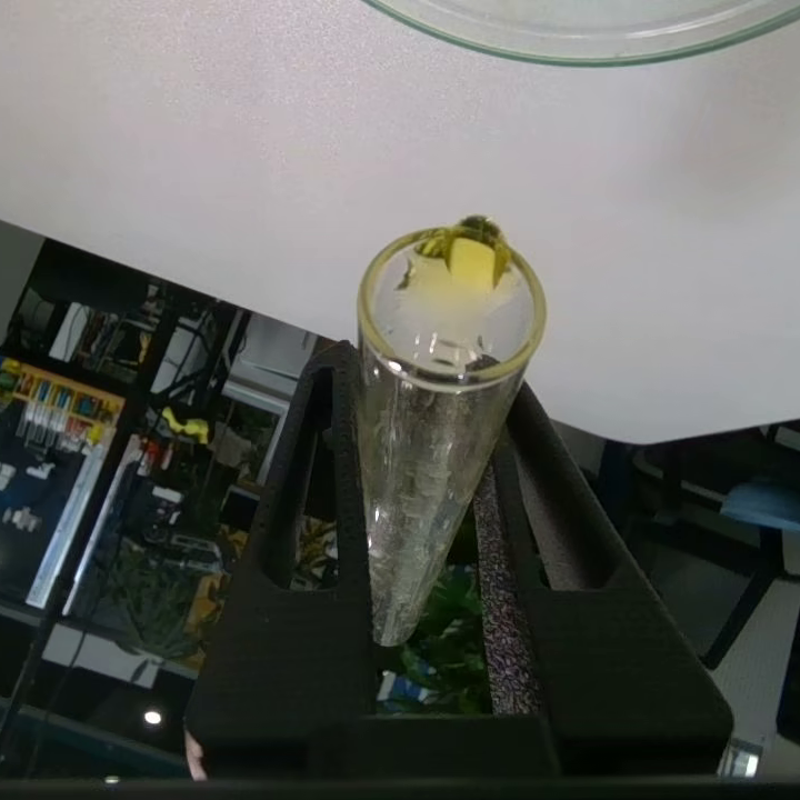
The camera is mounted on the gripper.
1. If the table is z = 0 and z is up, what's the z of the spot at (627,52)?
0.040 metres
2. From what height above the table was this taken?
0.116 metres
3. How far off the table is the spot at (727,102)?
0.000 metres
